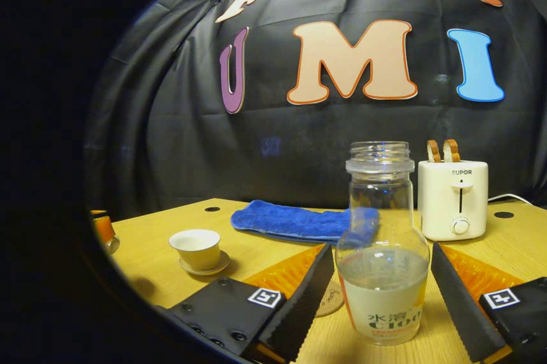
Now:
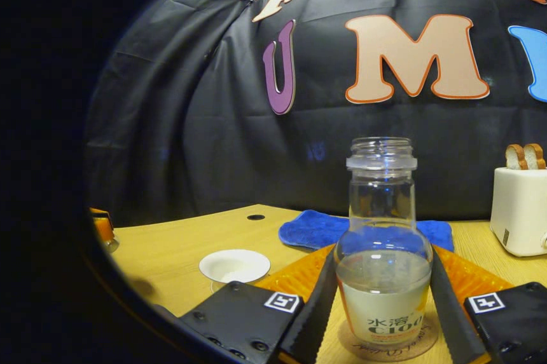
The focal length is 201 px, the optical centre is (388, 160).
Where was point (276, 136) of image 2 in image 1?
[228, 134]
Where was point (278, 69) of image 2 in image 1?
[231, 71]
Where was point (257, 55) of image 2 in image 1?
[215, 56]
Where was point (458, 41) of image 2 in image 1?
[393, 46]
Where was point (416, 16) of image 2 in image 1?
[359, 21]
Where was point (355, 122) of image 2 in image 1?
[295, 121]
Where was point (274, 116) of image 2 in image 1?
[226, 115]
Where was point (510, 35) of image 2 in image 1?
[448, 39]
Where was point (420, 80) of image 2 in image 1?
[353, 83]
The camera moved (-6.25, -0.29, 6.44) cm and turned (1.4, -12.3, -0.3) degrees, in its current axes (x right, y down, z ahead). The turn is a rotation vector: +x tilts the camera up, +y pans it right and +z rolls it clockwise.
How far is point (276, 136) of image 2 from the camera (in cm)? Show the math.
In image 1: (228, 134)
Lens distortion: too large to triangulate
Depth by eye ~ 56.5 cm
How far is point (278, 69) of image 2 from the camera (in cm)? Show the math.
In image 1: (231, 71)
Lens distortion: too large to triangulate
Depth by eye ~ 53.0 cm
